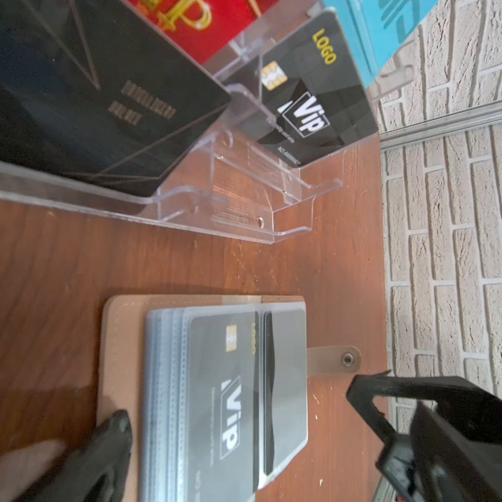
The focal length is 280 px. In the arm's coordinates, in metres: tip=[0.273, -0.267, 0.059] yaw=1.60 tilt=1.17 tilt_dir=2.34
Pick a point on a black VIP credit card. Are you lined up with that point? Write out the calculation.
Black VIP credit card: at (220, 391)
Going straight down, the gripper lands at: (186, 407)
Gap right in the picture: about 0.019 m
Gap up in the picture: about 0.002 m
Picture right, in the arm's axes = (cos(yaw), sin(yaw)) = (cos(1.60), sin(1.60)) = (-0.029, 1.000)
Picture up, in the arm's axes = (-sin(yaw), cos(yaw)) = (-1.000, -0.029)
Move = gap right * picture right + gap up * picture up = 0.019 * (-0.029, 1.000) + 0.002 * (-1.000, -0.029) = (-0.003, 0.019) m
Goal = tip + move = (0.273, -0.267) + (-0.003, 0.019) = (0.270, -0.248) m
Distance to move = sqrt((-0.003)^2 + 0.019^2) = 0.019 m
Lined up (within 0.02 m)? 0.019 < 0.02, so yes
